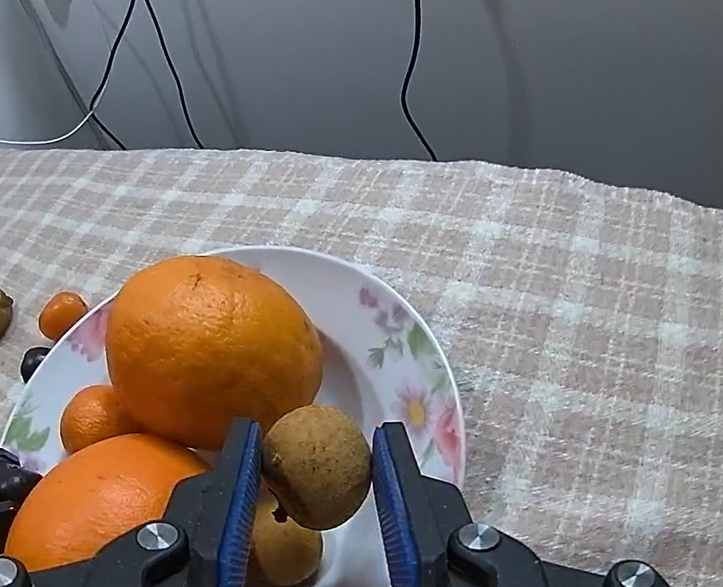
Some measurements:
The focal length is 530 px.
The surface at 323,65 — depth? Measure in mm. about 433 millimeters
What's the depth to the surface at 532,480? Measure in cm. about 16.3 centimeters
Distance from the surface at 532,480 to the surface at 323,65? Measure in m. about 0.386 meters
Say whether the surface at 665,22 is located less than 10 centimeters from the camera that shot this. no
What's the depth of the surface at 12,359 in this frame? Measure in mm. about 250 millimeters
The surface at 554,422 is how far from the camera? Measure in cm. about 17.5 centimeters
